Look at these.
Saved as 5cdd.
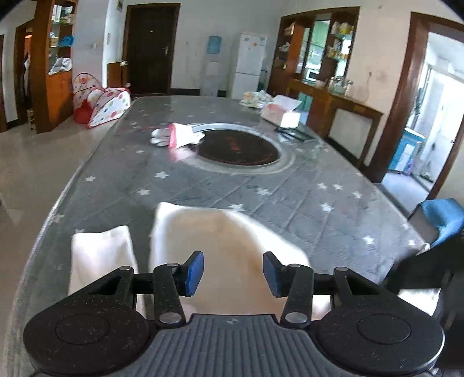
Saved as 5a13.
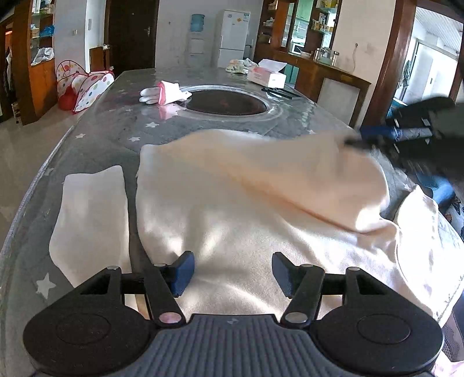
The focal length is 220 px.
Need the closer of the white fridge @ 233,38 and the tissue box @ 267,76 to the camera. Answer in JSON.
{"answer": "tissue box"}
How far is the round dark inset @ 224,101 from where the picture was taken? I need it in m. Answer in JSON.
{"answer_m": 0.497}
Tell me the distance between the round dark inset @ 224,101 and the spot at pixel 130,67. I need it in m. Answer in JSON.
{"answer_m": 4.295}
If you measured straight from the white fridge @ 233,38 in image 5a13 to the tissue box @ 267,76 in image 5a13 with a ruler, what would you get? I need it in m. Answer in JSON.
{"answer_m": 3.588}
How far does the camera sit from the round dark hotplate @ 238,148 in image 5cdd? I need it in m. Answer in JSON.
{"answer_m": 0.520}
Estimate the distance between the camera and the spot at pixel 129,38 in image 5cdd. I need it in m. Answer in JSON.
{"answer_m": 2.956}
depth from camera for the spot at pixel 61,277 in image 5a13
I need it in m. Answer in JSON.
{"answer_m": 0.136}
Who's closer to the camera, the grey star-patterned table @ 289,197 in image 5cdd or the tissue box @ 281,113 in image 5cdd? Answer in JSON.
{"answer": "grey star-patterned table"}
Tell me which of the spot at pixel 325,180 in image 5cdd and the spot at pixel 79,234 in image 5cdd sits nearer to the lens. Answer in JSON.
{"answer": "spot at pixel 79,234 in image 5cdd"}
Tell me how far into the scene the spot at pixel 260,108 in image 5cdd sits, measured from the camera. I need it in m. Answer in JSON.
{"answer_m": 0.890}
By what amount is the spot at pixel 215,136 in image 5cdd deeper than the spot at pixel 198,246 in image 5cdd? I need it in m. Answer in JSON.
{"answer_m": 0.313}
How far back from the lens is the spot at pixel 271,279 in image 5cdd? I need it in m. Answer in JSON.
{"answer_m": 0.109}
